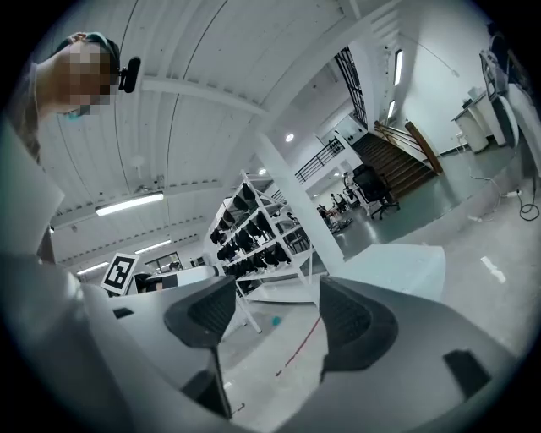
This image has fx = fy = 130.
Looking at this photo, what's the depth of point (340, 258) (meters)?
1.59

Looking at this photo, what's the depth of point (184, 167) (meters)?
2.02

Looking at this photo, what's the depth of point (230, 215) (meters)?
2.01

